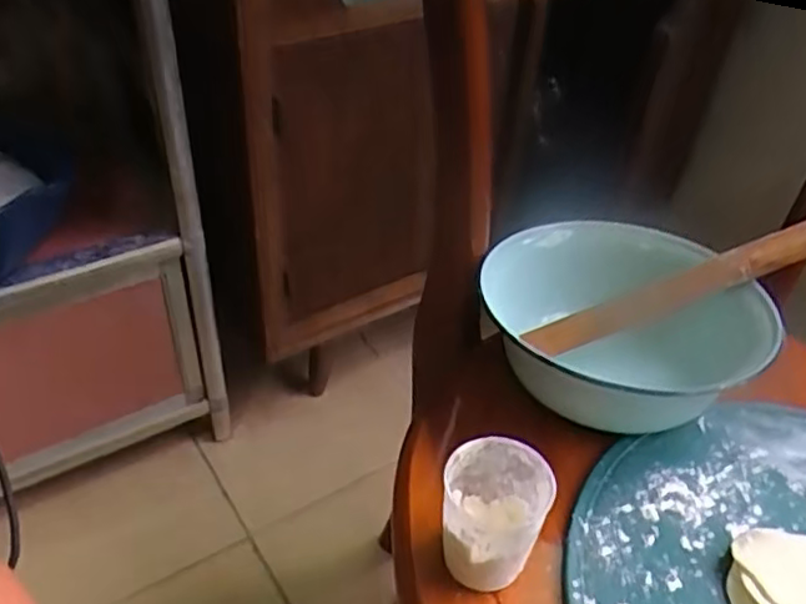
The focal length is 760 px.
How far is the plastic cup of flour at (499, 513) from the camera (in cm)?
44.9
